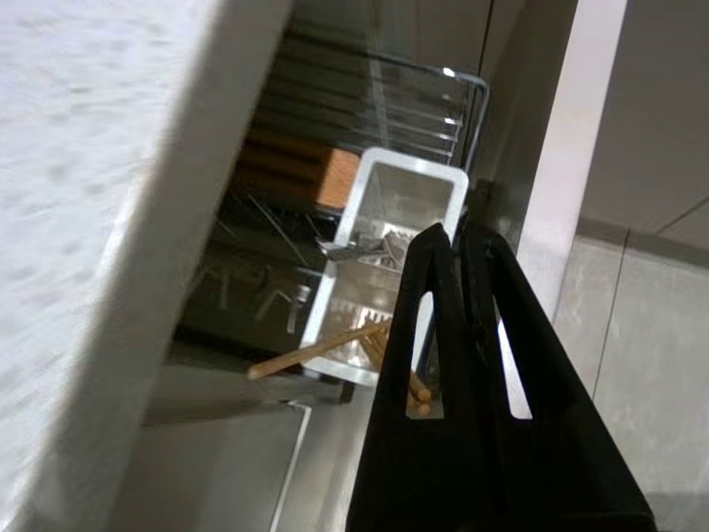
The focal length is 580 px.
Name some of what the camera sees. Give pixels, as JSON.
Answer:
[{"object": "pulled-out dish rack", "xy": [464, 85]}, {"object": "white utensil cup", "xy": [447, 184]}, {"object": "dark metal utensil", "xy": [367, 249]}]

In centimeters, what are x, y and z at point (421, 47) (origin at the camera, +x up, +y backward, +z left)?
(21.0, -55.4, -6.4)

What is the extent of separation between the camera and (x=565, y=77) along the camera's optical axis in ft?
0.65

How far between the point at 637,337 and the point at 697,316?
108 mm

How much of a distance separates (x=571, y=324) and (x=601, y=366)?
0.278 ft

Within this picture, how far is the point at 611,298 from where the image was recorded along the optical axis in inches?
37.25

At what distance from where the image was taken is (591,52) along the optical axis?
201mm

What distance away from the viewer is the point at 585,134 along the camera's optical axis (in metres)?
0.19

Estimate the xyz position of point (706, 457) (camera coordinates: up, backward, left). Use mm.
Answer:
(-313, -879, -574)

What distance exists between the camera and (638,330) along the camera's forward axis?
930 mm

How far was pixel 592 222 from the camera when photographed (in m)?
0.97

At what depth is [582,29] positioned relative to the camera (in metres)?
0.20

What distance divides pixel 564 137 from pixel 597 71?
30 millimetres

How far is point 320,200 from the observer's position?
44.6 cm

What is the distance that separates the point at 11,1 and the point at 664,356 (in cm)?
99.7
